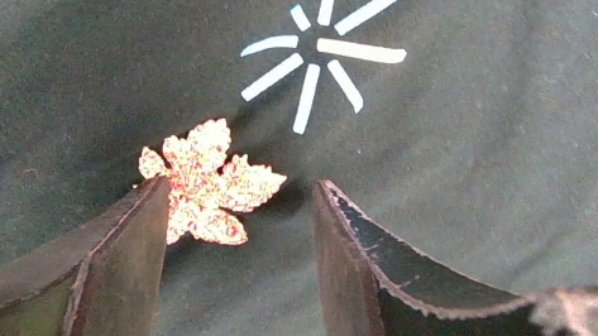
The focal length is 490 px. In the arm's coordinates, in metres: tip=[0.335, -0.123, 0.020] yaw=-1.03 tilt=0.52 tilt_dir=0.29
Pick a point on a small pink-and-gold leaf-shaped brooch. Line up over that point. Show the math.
Small pink-and-gold leaf-shaped brooch: at (209, 186)
Spot straight below the gripper: (238, 187)
Gap right in the picture: about -0.009 m
Gap up in the picture: about 0.001 m
Picture right, in the arm's axes = (cos(yaw), sin(yaw)) = (cos(-1.03), sin(-1.03)) = (0.515, -0.857)
Picture up, in the arm's axes = (-sin(yaw), cos(yaw)) = (0.857, 0.515)
Move = gap right * picture right + gap up * picture up = -0.009 * (0.515, -0.857) + 0.001 * (0.857, 0.515) = (-0.004, 0.008) m
Goal = tip + move = (0.335, -0.123) + (-0.004, 0.008) = (0.331, -0.115) m
Distance to move = sqrt((-0.004)^2 + 0.008^2) = 0.009 m
Lined up already (within 0.02 m)? 0.009 < 0.02, so yes
